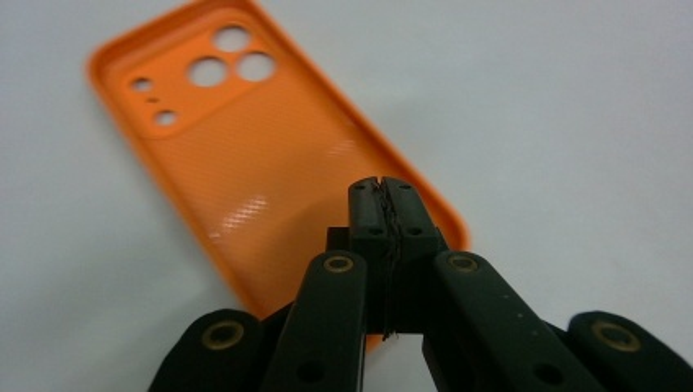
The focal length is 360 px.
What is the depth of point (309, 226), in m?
0.128
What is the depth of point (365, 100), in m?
0.152
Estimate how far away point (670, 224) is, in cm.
13.5
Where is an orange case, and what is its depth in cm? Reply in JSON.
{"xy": [260, 154], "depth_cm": 13.8}
